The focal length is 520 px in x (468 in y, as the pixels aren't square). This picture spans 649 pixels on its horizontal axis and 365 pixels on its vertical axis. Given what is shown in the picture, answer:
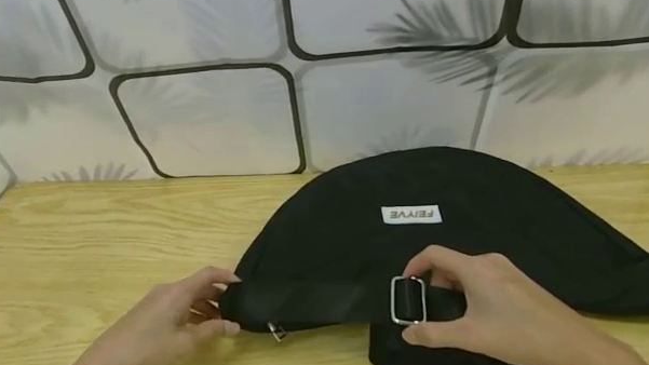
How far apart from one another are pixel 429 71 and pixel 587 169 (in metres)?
0.241

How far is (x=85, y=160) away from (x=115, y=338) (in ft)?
1.085

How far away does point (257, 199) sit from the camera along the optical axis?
0.616 meters

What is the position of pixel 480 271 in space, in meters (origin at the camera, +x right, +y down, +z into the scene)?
(0.105, 0.066, 0.376)

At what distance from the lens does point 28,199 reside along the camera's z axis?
2.080 feet

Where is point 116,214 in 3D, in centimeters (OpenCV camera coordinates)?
(-25.2, 4.3, 60.8)

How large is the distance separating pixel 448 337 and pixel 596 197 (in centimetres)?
30.7

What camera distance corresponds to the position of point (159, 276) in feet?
1.752

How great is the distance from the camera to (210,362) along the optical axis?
0.463 meters

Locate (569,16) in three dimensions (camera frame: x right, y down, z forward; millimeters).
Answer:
(210, -161, 466)

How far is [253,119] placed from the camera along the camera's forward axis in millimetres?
566

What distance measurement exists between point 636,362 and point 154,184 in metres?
0.518

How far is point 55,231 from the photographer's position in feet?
1.932

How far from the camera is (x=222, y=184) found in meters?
0.634

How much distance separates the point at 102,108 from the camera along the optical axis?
1.760ft

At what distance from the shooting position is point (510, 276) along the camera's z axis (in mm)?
370
